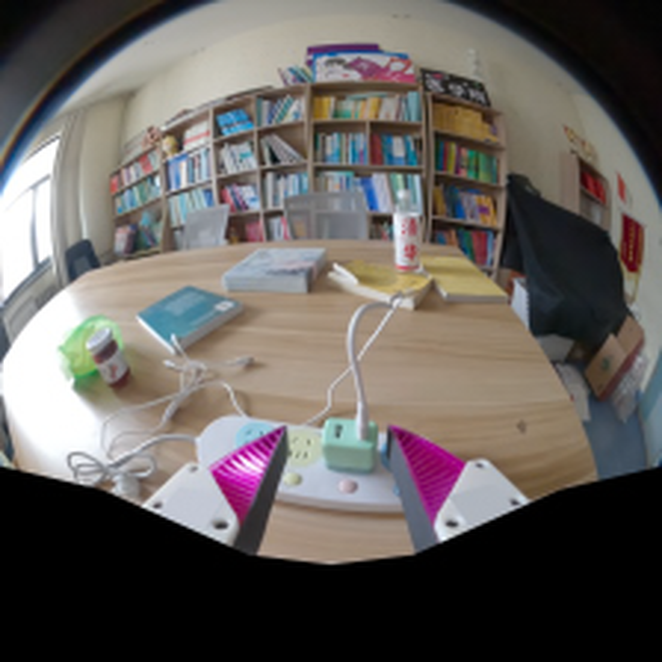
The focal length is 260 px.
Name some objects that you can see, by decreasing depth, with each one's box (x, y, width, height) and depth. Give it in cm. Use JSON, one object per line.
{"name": "gray mesh chair", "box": [180, 204, 48, 47], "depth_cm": 172.9}
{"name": "wooden bookshelf", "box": [151, 80, 354, 186], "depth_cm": 155.0}
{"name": "gray mesh chair", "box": [284, 192, 85, 47], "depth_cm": 128.0}
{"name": "thick gray book", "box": [222, 248, 103, 45], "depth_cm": 56.0}
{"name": "open yellow book", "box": [423, 257, 85, 47], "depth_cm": 55.9}
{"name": "open yellow book", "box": [328, 260, 103, 50], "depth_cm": 53.2}
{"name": "clear plastic bottle", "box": [393, 189, 30, 83], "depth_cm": 52.9}
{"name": "teal book", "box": [136, 287, 106, 68], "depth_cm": 45.5}
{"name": "white power strip", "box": [198, 417, 204, 94], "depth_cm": 18.6}

